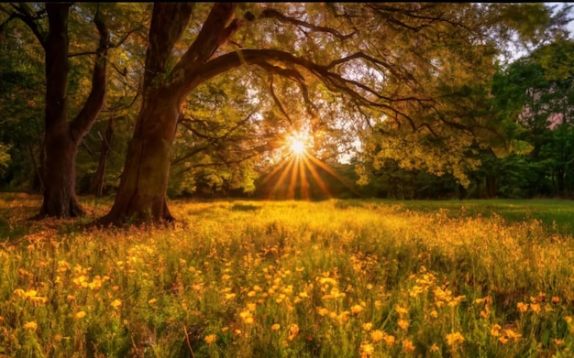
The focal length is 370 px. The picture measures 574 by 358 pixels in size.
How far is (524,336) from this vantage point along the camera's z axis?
10.2ft

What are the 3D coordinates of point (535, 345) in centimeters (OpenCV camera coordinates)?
(188, 126, 279)

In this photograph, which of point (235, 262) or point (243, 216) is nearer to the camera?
point (235, 262)

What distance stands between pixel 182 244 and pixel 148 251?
89 cm

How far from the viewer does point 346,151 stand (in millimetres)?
14039

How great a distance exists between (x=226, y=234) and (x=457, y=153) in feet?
23.2

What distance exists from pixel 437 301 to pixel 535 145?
51969 millimetres

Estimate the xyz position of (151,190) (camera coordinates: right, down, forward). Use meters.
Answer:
(-3.82, 0.34, 10.44)

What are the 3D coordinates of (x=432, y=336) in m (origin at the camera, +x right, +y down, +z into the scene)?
(1.15, 1.25, 2.92)

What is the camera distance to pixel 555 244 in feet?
20.2

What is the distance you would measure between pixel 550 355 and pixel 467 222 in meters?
7.19

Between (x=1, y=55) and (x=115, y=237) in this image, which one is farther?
(x=1, y=55)

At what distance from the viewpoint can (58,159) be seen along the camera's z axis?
13.1m

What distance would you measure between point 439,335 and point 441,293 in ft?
1.33

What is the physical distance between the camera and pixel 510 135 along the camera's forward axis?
9.52m

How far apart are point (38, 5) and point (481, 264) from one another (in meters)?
15.8

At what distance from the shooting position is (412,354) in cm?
254

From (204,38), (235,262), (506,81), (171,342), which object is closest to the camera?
(171,342)

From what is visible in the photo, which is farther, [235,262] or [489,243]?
[489,243]

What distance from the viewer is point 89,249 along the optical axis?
5289mm

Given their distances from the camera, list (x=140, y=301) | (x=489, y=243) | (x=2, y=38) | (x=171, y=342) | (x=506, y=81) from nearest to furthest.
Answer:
(x=171, y=342)
(x=140, y=301)
(x=489, y=243)
(x=2, y=38)
(x=506, y=81)

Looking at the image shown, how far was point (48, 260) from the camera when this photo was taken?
4.54m

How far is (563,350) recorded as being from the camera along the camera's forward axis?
2.73 meters
